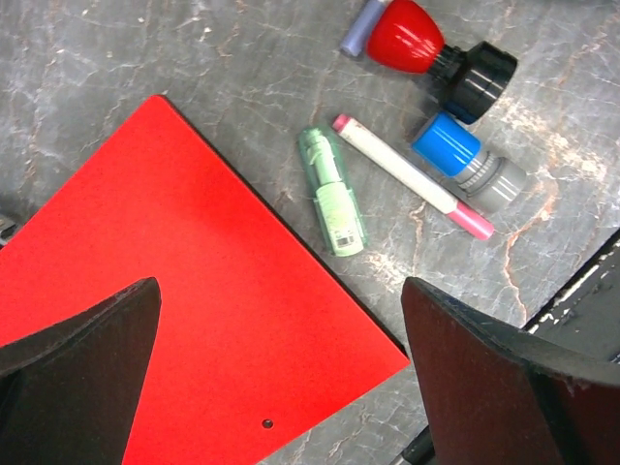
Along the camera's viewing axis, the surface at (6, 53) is 0.264 m out.
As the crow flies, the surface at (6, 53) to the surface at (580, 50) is 0.359 m.
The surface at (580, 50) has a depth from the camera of 0.252 m.
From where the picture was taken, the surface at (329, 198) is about 0.267 m away.
